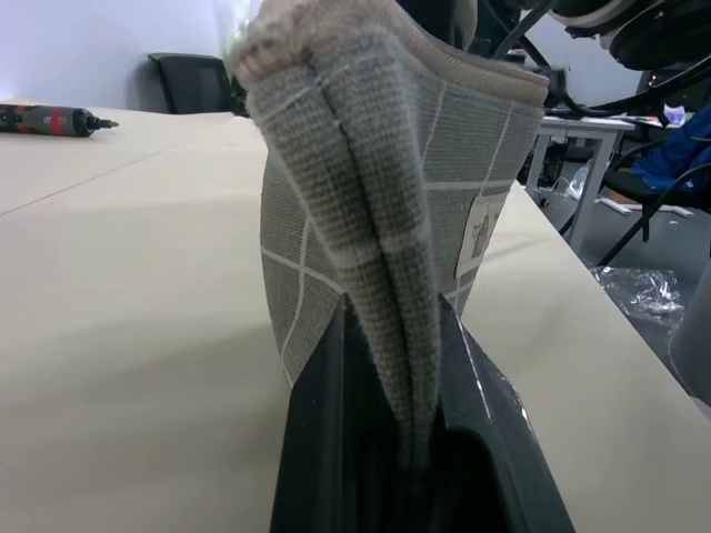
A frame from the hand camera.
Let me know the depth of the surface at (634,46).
About 26.3 centimetres from the camera.
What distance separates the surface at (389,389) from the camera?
Maybe 6.0 centimetres.
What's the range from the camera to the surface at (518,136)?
The surface at (518,136) sits about 13.9 centimetres away.
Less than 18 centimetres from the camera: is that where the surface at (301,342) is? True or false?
True
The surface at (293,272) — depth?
Looks like 12.6 centimetres.
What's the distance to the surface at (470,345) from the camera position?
The depth is 7.2 centimetres.
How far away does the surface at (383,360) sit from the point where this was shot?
Approximately 6.1 centimetres.
